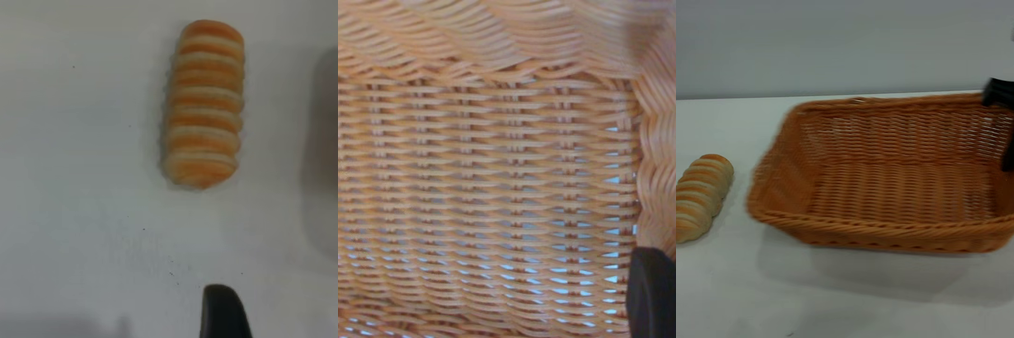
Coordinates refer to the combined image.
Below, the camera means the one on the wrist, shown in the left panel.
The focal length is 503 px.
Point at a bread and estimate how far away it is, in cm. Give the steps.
Position in the image: (203, 104)
Edge pixels: (195, 188), (213, 20)
Size in the image = sqrt((213 - 195)^2 + (188 - 20)^2) = 169 px
Actual size ≈ 14.6 cm
Depth = focal length * actual size / size in the image = 503 * 14.6 / 169 = 43.5 cm
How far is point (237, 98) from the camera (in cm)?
41.6
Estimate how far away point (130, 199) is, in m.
0.414
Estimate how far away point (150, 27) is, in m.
0.459
